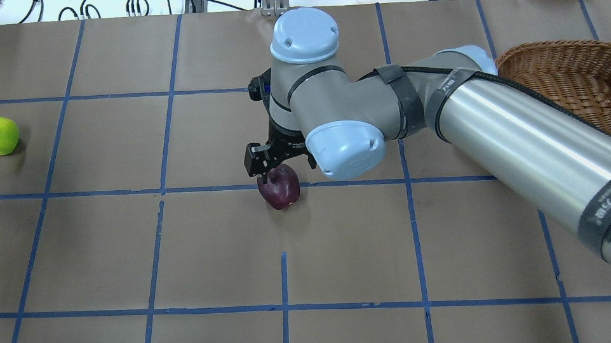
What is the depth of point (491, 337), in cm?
74.6
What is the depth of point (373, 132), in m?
0.46
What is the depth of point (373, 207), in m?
0.86
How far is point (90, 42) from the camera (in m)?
1.07
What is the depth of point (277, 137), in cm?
64.1
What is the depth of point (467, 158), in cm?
88.4
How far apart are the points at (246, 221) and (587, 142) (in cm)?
60.9
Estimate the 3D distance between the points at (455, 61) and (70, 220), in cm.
74.3
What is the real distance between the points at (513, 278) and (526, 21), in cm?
61.7
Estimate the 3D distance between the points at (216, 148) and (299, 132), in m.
0.34
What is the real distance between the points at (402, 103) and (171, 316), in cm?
55.2
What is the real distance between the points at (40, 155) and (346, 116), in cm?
75.0
